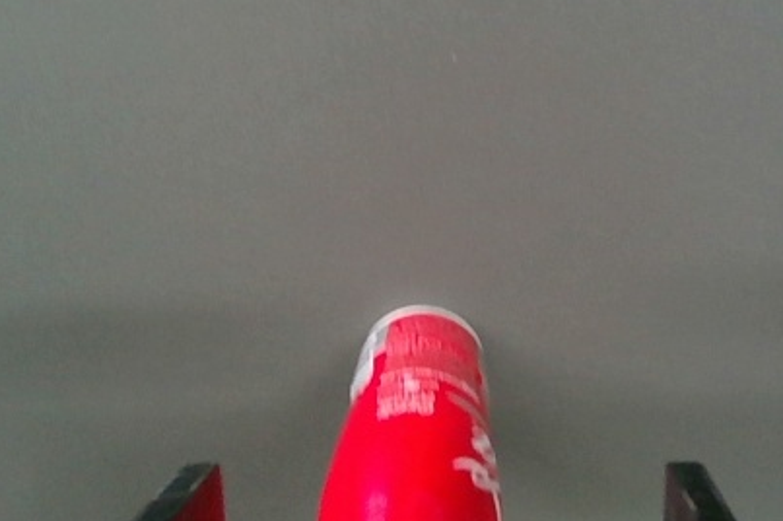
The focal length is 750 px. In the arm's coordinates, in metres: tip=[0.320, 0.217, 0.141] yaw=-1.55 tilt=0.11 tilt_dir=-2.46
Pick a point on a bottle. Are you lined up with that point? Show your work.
Bottle: at (412, 502)
Going straight down, the gripper lands at: (435, 271)
Gap right in the image ~ -0.006 m
Gap up in the image ~ -0.022 m
Image right, in the arm's axes = (cos(yaw), sin(yaw)) = (cos(-1.55), sin(-1.55)) = (0.021, -1.000)
Image up, in the arm's axes = (-sin(yaw), cos(yaw)) = (1.000, 0.021)
Move = gap right * image right + gap up * image up = -0.006 * (0.021, -1.000) + (-0.022) * (1.000, 0.021) = (-0.022, 0.006) m
Target = tip + move = (0.320, 0.217) + (-0.022, 0.006) = (0.298, 0.223) m
Distance to move = sqrt((-0.022)**2 + 0.006**2) = 0.023 m
Lined up (within 0.02 m)? 0.023 >= 0.02, so no
